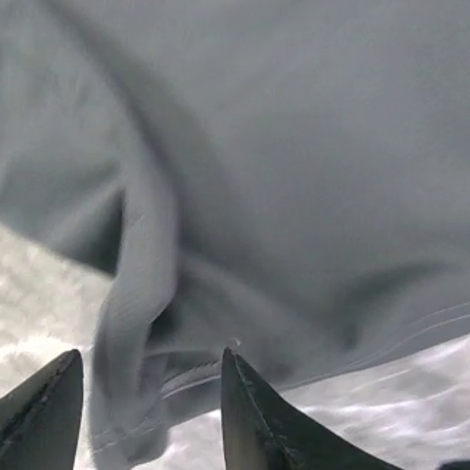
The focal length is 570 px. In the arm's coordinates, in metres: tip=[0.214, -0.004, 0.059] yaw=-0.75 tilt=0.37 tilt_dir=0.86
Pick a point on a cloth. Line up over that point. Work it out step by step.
Cloth: at (328, 161)
Where the gripper would land: (155, 292)
Error right in the picture ≈ 0.053 m
Error up in the picture ≈ 0.038 m
Picture right, in the arm's axes = (cos(yaw), sin(yaw)) = (cos(-0.75), sin(-0.75)) = (0.732, -0.682)
Picture up, in the arm's axes = (-sin(yaw), cos(yaw)) = (0.682, 0.732)
Move = error right × picture right + error up × picture up = 0.053 × (0.732, -0.682) + 0.038 × (0.682, 0.732) = (0.065, -0.008) m
Goal = tip + move = (0.214, -0.004) + (0.065, -0.008) = (0.279, -0.012) m
Length of the move = √(0.065² + (-0.008)²) = 0.065 m
Lined up already (within 0.02 m)? 0.065 ≥ 0.02, so no
